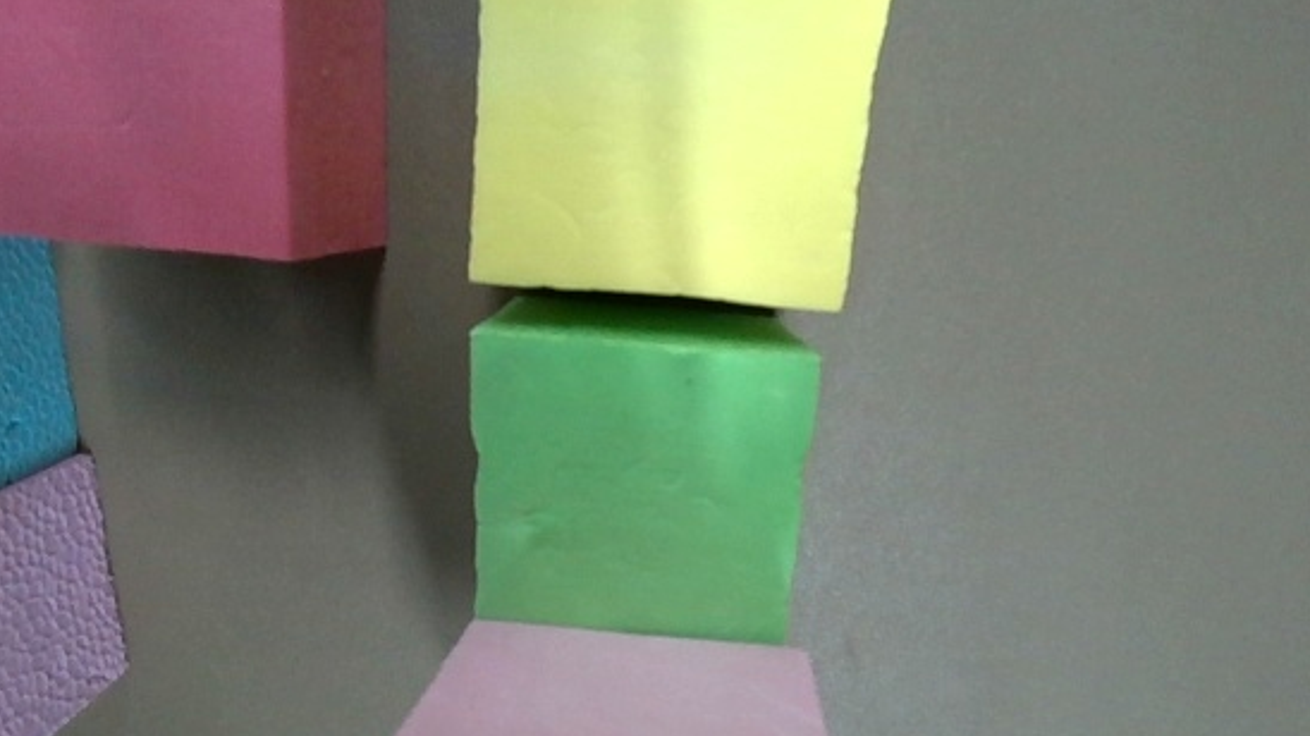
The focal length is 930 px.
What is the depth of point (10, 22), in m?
0.14
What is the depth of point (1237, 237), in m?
0.21
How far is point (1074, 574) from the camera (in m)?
0.24
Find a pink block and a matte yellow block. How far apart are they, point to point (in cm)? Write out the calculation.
Pink block: pixel (135, 80), depth ~ 14.1 cm
Matte yellow block: pixel (677, 63), depth ~ 14.3 cm
Difference across the image ~ 8.3 cm
Depth difference = 14.3 - 14.1 = 0.2 cm
Distance = sqrt(difference across the image**2 + depth difference**2) = sqrt(8.3**2 + 0.2**2) = 8.3 cm
